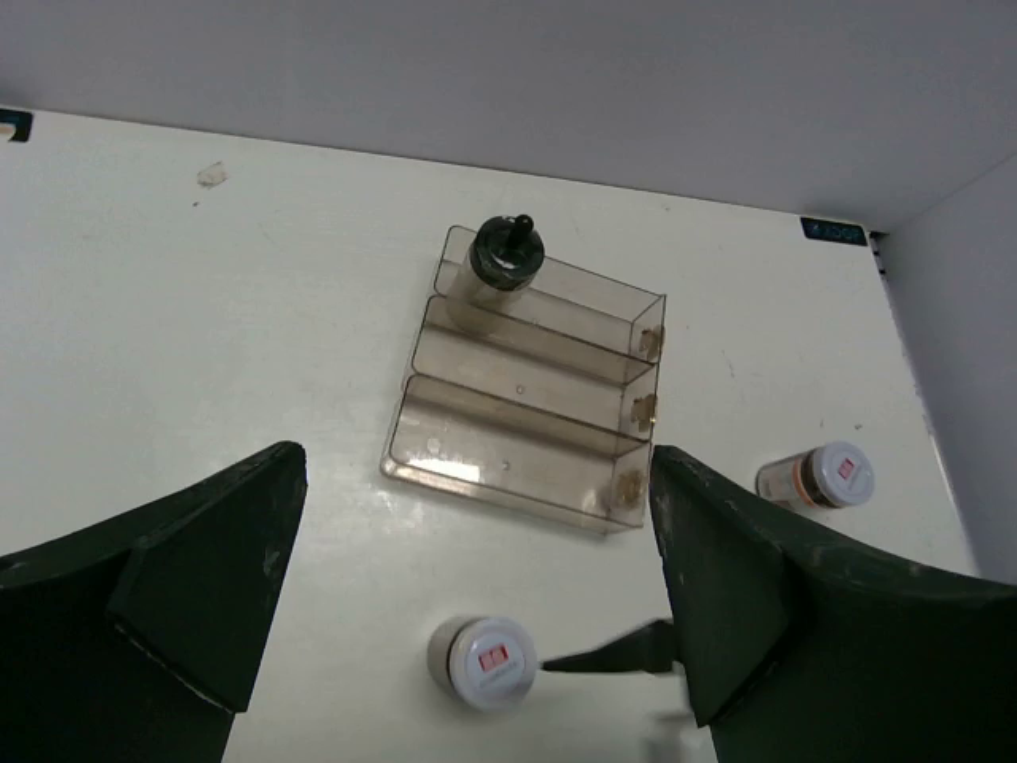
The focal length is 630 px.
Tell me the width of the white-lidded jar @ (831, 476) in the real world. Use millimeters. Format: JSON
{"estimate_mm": 55}
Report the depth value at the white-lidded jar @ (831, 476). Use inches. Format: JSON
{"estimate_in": 22.6}
